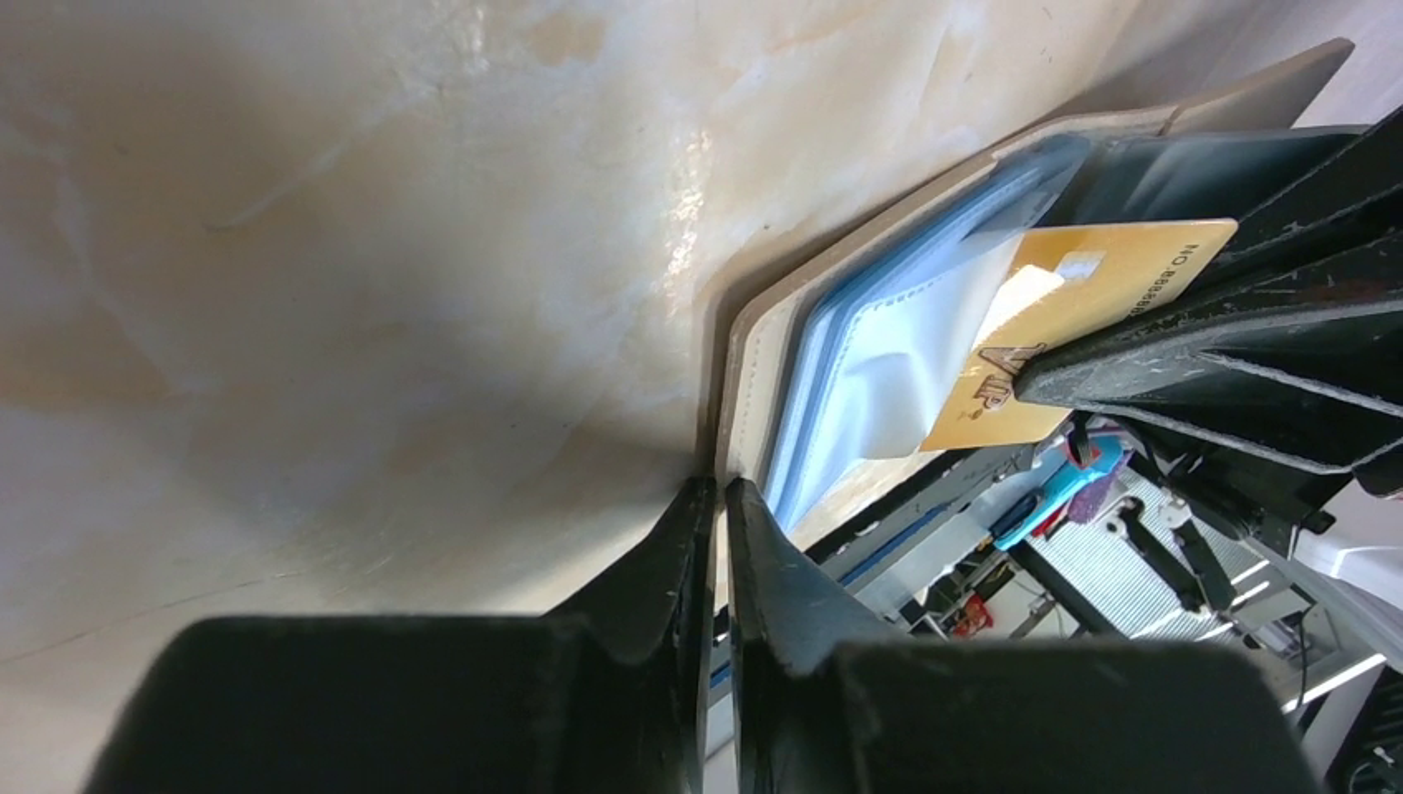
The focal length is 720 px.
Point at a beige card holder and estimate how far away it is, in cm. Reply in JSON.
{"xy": [1264, 100], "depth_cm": 15.2}
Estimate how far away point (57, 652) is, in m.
0.069
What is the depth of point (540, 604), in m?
0.141
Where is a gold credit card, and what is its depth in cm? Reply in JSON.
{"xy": [1094, 273], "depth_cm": 14.3}
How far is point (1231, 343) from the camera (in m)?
0.150
